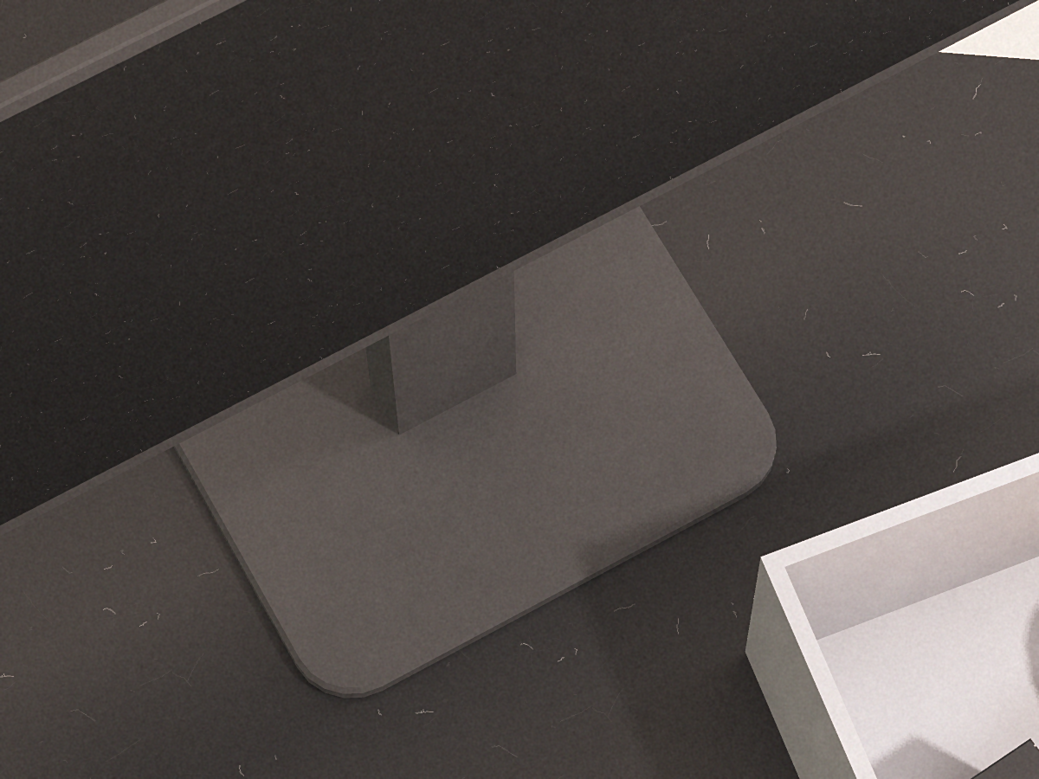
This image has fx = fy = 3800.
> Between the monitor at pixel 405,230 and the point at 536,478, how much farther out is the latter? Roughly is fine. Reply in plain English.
The camera's distance to the point at 536,478 is greater than its distance to the monitor at pixel 405,230 by 20 centimeters.
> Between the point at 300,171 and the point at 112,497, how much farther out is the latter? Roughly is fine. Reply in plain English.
The camera's distance to the point at 112,497 is greater than its distance to the point at 300,171 by 30 centimeters.
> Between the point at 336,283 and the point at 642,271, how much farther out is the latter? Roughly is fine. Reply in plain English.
The camera's distance to the point at 642,271 is greater than its distance to the point at 336,283 by 23 centimeters.
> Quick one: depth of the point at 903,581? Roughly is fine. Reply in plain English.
Looking through the camera, the point at 903,581 is about 150 centimeters away.
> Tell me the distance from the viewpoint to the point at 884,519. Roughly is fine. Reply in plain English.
The camera depth at the point at 884,519 is 143 centimeters.
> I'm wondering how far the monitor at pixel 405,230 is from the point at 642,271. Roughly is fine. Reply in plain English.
The actual distance between the point at 642,271 and the monitor at pixel 405,230 is close to 25 centimeters.
